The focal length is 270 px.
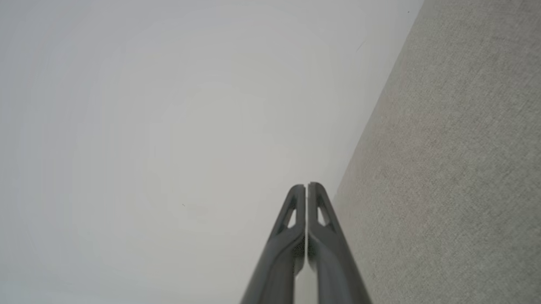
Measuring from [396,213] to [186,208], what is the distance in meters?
0.555

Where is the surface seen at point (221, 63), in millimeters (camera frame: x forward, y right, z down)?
(530, -93, -171)

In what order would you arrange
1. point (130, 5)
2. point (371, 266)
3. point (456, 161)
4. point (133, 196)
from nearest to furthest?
point (456, 161)
point (371, 266)
point (130, 5)
point (133, 196)

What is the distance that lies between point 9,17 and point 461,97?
675mm

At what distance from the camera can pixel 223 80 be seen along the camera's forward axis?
545 millimetres

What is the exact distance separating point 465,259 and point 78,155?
69.7cm

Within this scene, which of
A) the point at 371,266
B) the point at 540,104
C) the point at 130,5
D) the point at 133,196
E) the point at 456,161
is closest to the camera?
the point at 540,104

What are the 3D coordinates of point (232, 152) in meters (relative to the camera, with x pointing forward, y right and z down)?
(0.627, -0.084, 0.001)

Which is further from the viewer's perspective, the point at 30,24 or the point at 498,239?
the point at 30,24

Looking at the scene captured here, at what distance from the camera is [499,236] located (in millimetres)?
146

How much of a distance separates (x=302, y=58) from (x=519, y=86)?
1.372ft

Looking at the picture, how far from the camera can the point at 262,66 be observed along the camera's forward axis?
536mm

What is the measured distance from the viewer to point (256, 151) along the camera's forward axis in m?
0.630

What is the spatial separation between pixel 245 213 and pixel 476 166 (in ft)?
1.982

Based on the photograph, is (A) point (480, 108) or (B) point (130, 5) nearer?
(A) point (480, 108)

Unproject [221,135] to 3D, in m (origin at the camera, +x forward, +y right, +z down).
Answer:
(0.604, -0.106, -0.036)

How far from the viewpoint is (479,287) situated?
154 millimetres

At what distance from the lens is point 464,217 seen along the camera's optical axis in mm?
174

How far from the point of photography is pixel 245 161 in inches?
25.25

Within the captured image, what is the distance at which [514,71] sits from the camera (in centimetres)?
15.5

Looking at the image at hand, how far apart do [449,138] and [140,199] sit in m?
0.662

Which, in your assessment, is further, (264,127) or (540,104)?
(264,127)

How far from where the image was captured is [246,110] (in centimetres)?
58.0
